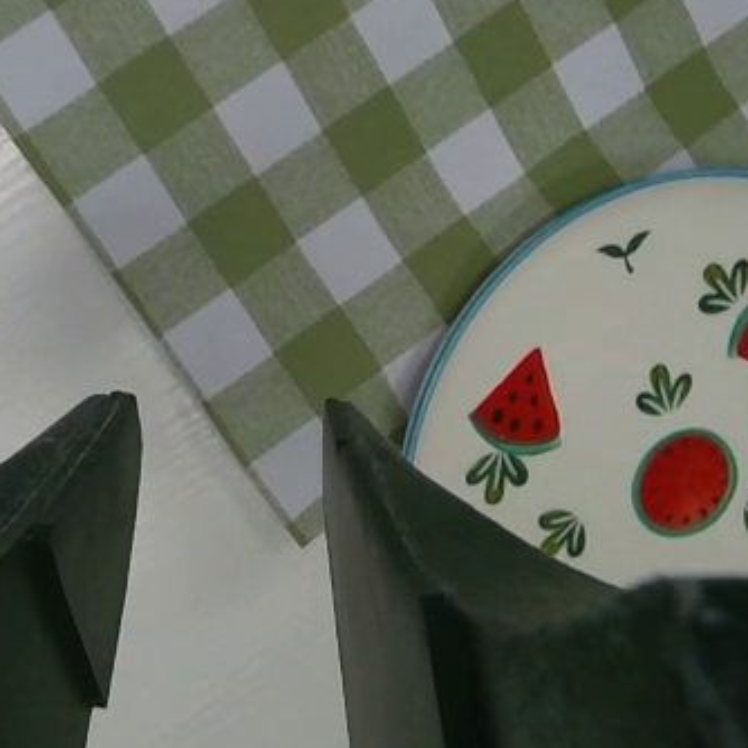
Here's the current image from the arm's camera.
Input: Which is the shorter reach from the fingertips, the plate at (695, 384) or the green-and-white checked cloth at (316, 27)?
Output: The green-and-white checked cloth.
